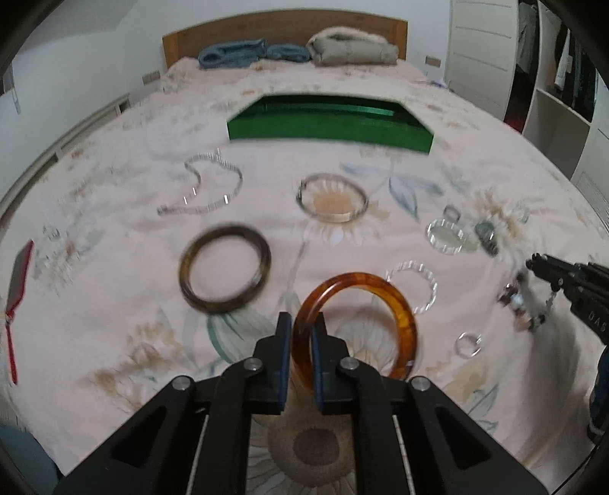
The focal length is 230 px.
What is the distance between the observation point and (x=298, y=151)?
0.911 feet

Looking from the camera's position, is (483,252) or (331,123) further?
(331,123)

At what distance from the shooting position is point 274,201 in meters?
0.215

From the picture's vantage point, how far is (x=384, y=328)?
0.136 metres

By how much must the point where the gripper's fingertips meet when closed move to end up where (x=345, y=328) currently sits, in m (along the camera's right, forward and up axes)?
(0.027, 0.008, -0.009)

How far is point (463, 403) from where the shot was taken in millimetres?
97

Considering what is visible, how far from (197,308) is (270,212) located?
104mm

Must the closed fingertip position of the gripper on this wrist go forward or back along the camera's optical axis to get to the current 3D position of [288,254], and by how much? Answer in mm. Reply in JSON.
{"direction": "forward", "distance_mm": 45}

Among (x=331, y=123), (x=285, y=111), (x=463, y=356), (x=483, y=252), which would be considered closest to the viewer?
(x=463, y=356)

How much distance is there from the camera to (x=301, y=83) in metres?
0.643

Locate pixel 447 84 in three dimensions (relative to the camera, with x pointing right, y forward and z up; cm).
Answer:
(131.7, 135.9, 154.8)

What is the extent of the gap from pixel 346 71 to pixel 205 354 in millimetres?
1321

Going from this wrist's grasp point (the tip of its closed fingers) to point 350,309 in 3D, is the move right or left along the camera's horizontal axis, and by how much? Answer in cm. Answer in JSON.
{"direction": "right", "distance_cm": 3.2}

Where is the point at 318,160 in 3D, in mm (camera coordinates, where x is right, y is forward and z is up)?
(20, 261, 114)

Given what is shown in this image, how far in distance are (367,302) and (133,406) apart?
7.11 inches

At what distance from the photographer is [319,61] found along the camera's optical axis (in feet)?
3.181

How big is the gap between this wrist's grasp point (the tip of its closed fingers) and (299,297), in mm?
24

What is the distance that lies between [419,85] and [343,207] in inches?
44.43

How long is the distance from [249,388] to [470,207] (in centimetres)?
27.1

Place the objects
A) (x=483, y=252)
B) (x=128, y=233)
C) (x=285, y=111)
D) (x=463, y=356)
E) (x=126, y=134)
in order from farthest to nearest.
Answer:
(x=126, y=134) → (x=285, y=111) → (x=128, y=233) → (x=483, y=252) → (x=463, y=356)

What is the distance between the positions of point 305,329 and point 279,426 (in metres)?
0.058

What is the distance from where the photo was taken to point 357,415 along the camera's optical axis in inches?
2.11

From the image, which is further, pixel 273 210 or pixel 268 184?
pixel 268 184

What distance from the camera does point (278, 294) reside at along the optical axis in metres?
0.155

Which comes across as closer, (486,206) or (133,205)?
(486,206)

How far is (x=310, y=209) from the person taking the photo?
20.6cm

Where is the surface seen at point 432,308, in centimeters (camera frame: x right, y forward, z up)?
(9.2, 14.2, -3.6)
